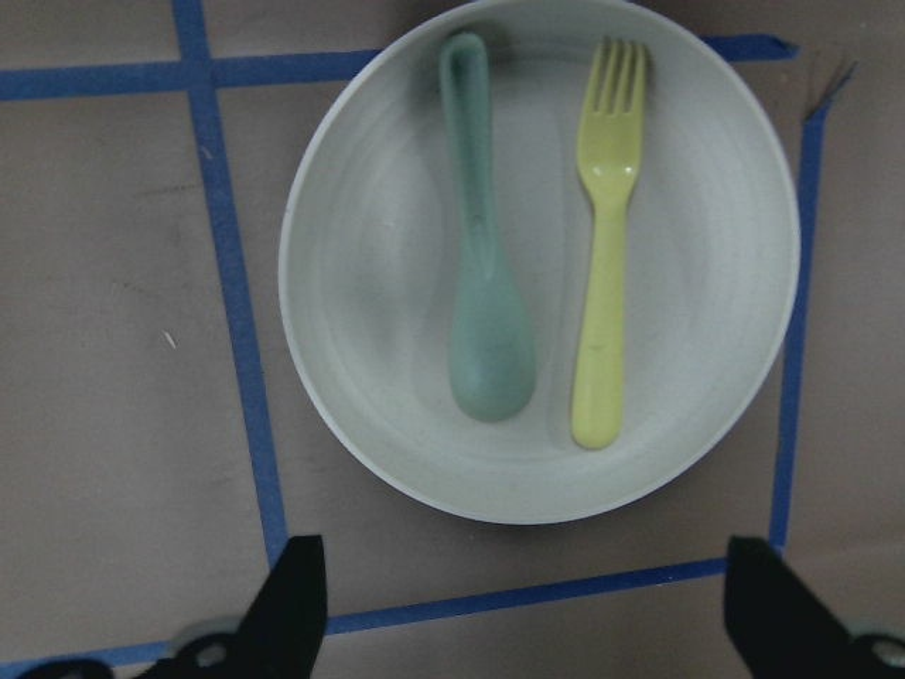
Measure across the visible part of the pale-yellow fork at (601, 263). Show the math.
Real size: about 15.6 cm
Edge pixels: (590, 449), (616, 41)
Size in the image = sqrt((616 - 590)^2 + (449 - 41)^2) = 409 px
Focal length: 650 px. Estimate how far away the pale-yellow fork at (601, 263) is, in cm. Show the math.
Distance = focal length * real size / size in the image = 650 * 15.6 / 409 = 24.8 cm
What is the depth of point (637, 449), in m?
0.280
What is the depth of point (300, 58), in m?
0.236
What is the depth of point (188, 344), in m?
0.258
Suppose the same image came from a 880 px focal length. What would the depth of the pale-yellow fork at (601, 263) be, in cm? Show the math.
Distance = focal length * real size / size in the image = 880 * 15.6 / 409 = 33.6 cm
